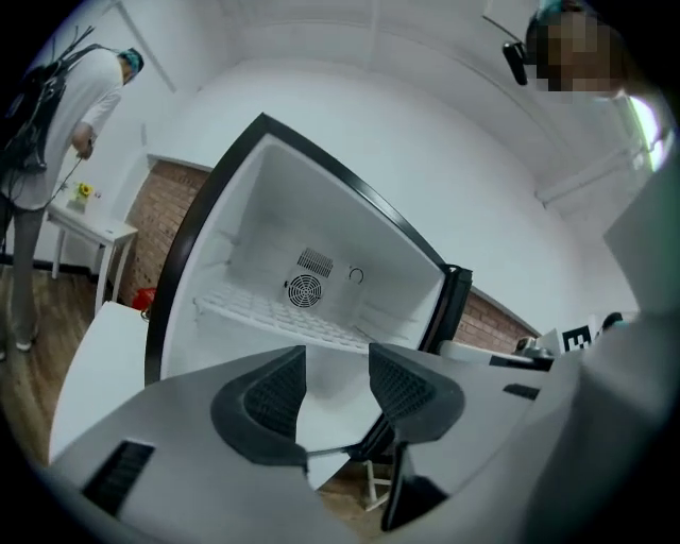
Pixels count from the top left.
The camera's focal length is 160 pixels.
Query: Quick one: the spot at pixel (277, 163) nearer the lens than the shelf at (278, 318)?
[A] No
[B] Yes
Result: [B]
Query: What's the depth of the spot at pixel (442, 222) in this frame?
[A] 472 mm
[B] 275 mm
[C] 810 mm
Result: [C]
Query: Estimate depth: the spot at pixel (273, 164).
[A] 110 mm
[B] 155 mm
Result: [B]
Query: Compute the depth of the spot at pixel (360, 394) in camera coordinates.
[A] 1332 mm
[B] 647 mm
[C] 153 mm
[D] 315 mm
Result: [D]
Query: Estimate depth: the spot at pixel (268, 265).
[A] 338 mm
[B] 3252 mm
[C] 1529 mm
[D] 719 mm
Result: [A]
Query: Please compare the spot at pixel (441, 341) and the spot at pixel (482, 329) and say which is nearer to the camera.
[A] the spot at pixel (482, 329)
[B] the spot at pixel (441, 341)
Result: [B]
